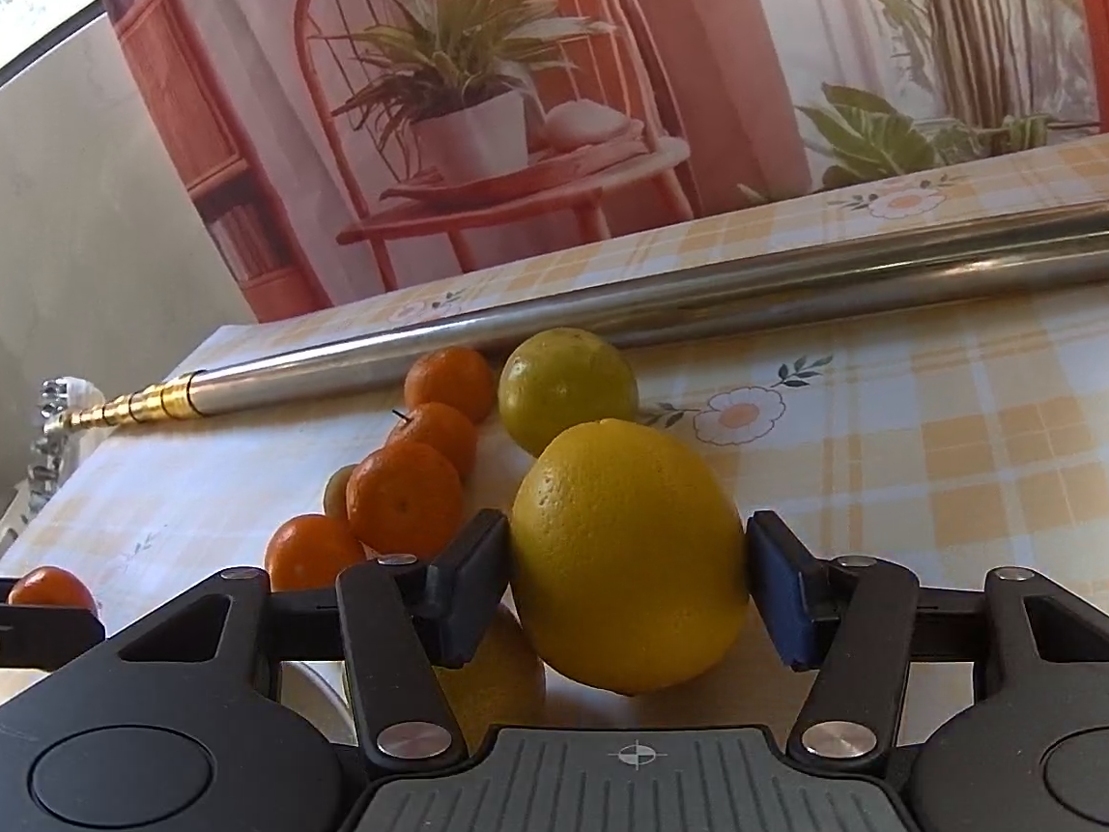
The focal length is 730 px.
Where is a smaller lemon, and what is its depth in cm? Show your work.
Position in the image: (562, 379)
Edge pixels: (500, 408), (625, 361)
Size in pixels = sqrt((625 - 500)^2 + (408 - 361)^2) = 134 px
Physical size ≈ 4.5 cm
Distance from the camera = focal length * physical size / size in pixels = 730 * 4.5 / 134 = 24.5 cm
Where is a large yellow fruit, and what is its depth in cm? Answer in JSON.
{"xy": [626, 531], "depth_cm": 12.1}
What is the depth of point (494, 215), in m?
0.795
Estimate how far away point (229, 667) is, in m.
0.064
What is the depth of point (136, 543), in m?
0.309
